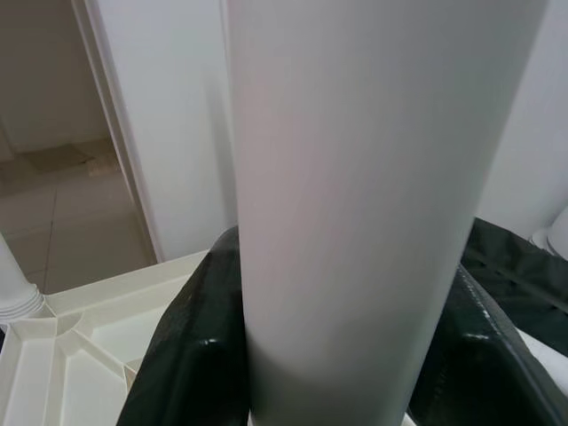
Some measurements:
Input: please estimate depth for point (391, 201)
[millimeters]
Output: ~51 millimeters
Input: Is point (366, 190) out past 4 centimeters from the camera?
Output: yes
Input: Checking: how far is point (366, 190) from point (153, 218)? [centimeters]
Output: ~56.1 centimeters
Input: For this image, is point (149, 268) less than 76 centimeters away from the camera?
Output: yes
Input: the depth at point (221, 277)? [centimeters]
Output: ~6.5 centimeters
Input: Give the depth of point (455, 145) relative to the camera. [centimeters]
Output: ~4.8 centimeters
